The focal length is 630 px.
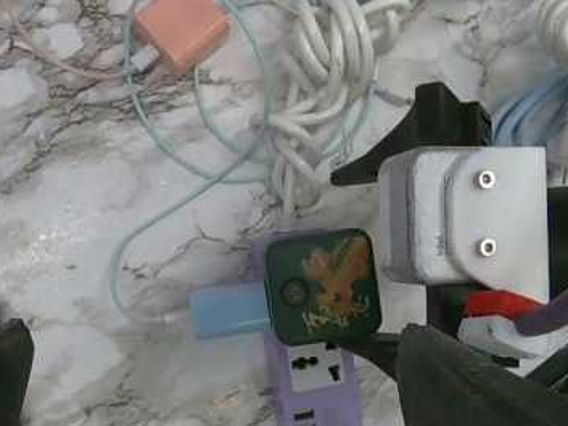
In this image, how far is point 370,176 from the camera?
322mm

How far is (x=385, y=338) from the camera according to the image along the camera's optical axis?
32.2 centimetres

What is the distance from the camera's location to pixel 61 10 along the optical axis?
1.282 ft

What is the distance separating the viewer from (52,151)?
383mm

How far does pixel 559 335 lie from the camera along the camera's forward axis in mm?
464

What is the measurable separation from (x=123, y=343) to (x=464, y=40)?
311 millimetres

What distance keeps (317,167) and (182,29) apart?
0.123 meters

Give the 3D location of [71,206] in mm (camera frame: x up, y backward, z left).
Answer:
(4, -384, 132)

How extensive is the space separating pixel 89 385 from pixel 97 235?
3.69 inches

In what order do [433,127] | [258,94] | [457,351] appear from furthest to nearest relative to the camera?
[258,94] > [433,127] > [457,351]

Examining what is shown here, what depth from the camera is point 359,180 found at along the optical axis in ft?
1.098

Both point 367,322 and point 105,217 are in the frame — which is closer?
point 367,322

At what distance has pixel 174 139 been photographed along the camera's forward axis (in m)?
0.403

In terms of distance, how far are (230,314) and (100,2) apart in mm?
214

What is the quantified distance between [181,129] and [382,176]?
0.225 m

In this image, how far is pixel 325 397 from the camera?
15.17 inches

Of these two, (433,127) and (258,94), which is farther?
(258,94)

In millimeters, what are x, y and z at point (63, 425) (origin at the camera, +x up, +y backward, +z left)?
(-132, -374, 137)

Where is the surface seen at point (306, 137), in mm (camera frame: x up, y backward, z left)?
(43, -371, -12)

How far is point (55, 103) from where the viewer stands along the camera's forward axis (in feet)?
1.266

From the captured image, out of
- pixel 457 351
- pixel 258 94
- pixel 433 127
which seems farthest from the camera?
pixel 258 94

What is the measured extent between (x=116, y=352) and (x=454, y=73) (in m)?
0.297

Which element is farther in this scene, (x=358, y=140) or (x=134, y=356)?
(x=358, y=140)
